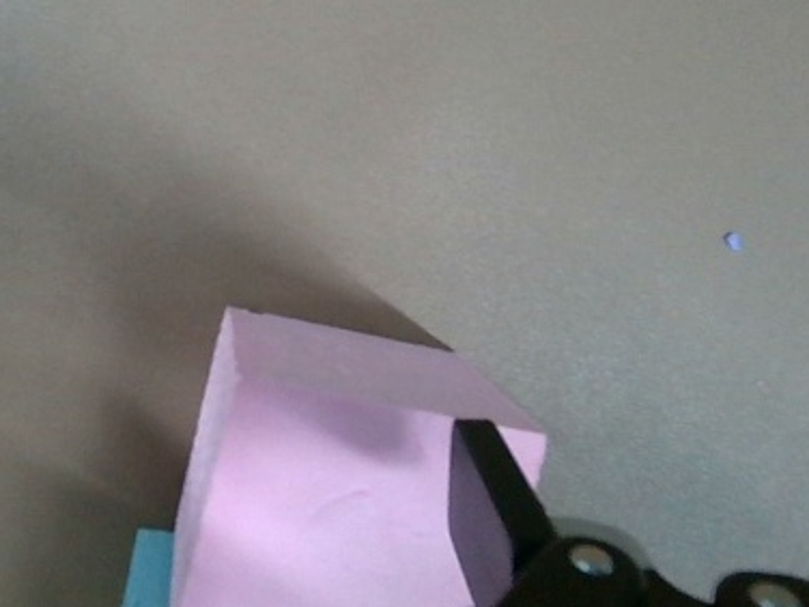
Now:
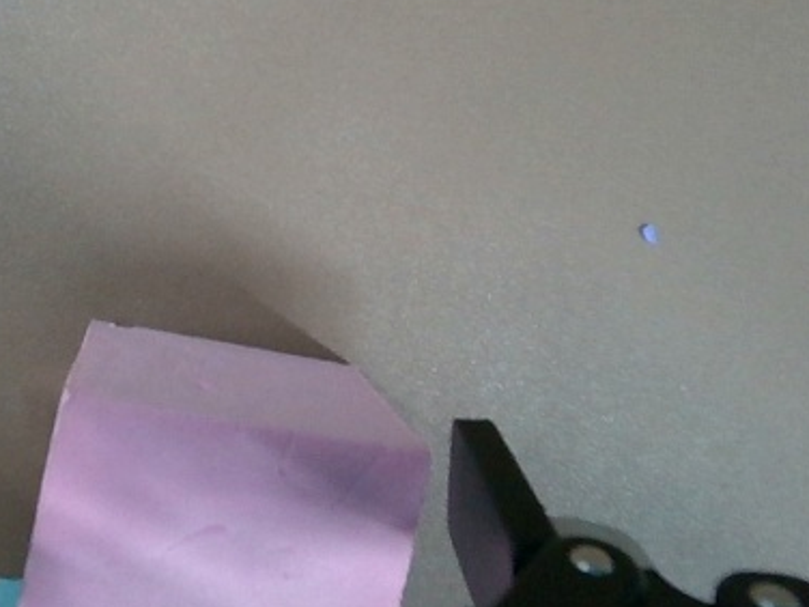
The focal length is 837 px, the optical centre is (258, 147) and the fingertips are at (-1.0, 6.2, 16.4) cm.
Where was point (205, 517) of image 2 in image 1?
[350, 483]
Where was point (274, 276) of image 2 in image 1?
[387, 272]
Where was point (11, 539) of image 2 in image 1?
[159, 496]
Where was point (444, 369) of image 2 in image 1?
[539, 359]
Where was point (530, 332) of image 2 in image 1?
[619, 328]
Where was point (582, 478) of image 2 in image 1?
[662, 461]
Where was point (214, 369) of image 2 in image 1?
[344, 353]
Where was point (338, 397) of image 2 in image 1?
[456, 381]
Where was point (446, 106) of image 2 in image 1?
[549, 121]
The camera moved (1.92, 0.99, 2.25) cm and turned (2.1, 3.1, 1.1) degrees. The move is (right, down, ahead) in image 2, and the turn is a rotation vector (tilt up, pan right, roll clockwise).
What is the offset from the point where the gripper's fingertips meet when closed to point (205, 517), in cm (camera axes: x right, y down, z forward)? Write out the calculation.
Same point in image 1: (350, 483)
Lens distortion: small
With the camera's turn undone = (350, 483) rotated by (-2.1, -3.1, -1.1) degrees = (312, 516)
Shift in x = 312 - 205 = 107 px
Pixels from centre = 312 - 258 = 54 px
Depth = (focal length × move right - pixels from centre × move ahead) / shift = (837 × 1.92 - 54 × 2.25) / 107 = (1607.04 - 121.5) / 107 = 1485.54 / 107 = 13.9 cm
Right of the camera = (x - centre x) × depth / focal length = (205 - 258) × 13.9 / 837 = -0.9 cm
Down from the camera = (y - centre y) × depth / focal length = (517 - 147) × 13.9 / 837 = 6.1 cm
From the fingertips = (right, down, depth) - fingertips = (-0.9, 6.1, 13.9) - (-1.0, 6.2, 16.4) = (0.1, -0.1, -2.5) cm
If I closed now, would that point be between the fingertips? maybe
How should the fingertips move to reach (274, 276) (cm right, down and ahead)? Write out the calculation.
Same point in image 1: (387, 272)
Lens distortion: small
With the camera's turn undone = (387, 272) rotated by (-2.1, -3.1, -1.1) degrees = (344, 301)
Shift in x = 344 - 274 = 70 px
Pixels from centre = 344 - 258 = 86 px
Depth = (focal length × move right - pixels from centre × move ahead) / shift = (837 × 1.92 - 86 × 2.25) / 70 = (1607.04 - 193.5) / 70 = 1413.54 / 70 = 20.2 cm
Right of the camera = (x - centre x) × depth / focal length = (274 - 258) × 20.2 / 837 = 0.4 cm
Down from the camera = (y - centre y) × depth / focal length = (276 - 147) × 20.2 / 837 = 3.1 cm
From the fingertips = (right, down, depth) - fingertips = (0.4, 3.1, 20.2) - (-1.0, 6.2, 16.4) = (1.4, -3.1, 3.8) cm
If I closed now, would that point be between the fingertips? no
